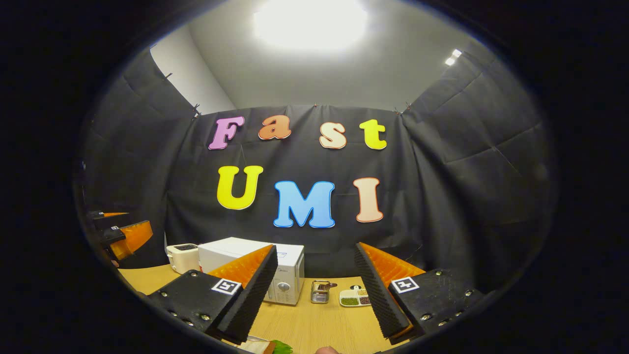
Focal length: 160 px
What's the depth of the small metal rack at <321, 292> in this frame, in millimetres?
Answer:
About 449 mm.
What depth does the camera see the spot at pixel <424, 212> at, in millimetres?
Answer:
About 751 mm.
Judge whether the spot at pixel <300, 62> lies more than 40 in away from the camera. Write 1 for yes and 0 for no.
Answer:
1
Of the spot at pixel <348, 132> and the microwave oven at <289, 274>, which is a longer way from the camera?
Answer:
The spot at pixel <348, 132>.
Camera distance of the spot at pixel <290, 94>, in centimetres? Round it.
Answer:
About 230 cm.
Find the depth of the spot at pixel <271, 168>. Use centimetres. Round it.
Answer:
About 93 cm.
